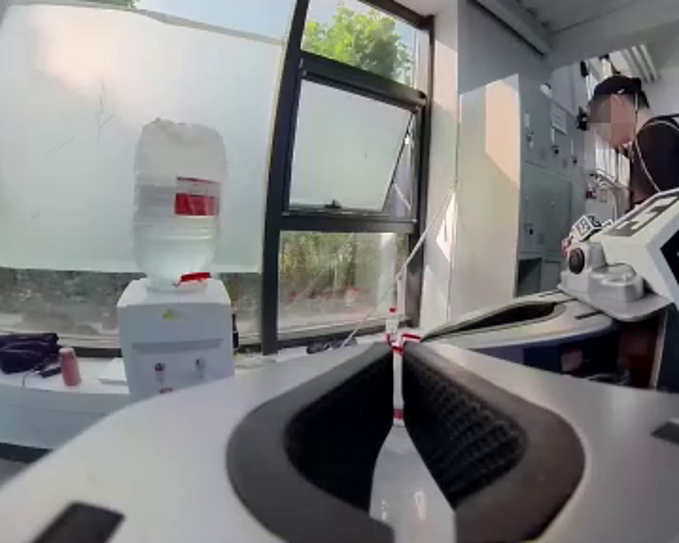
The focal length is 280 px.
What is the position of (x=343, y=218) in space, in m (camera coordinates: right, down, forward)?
(0.017, -0.287, 1.560)

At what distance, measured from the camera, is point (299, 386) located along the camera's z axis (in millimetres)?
86

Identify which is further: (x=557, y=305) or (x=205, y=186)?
(x=205, y=186)

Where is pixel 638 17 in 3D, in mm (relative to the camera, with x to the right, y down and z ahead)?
(2205, -1789, 848)

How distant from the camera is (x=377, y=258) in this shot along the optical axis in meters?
1.836

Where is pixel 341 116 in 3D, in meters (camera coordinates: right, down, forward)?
(-0.013, -0.864, 1.457)

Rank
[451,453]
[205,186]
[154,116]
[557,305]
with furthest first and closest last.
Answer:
[154,116]
[205,186]
[557,305]
[451,453]

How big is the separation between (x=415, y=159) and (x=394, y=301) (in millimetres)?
976

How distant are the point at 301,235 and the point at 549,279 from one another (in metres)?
1.394

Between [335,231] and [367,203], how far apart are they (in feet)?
0.935

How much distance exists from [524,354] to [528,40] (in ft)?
9.291

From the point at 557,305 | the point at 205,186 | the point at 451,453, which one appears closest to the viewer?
the point at 451,453

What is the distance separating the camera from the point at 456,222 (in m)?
1.504

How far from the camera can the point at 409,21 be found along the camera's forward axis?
4.800 ft

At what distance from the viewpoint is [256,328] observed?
1582 mm

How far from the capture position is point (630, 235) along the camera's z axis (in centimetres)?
12.0

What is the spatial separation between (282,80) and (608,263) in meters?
1.540

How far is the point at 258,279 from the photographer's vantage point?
4.909 ft

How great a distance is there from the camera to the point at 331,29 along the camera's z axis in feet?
4.335

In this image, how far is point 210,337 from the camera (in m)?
0.819

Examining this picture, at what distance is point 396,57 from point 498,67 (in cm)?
76.5

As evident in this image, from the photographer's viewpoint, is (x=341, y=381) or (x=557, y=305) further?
(x=557, y=305)

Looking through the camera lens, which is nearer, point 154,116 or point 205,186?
point 205,186
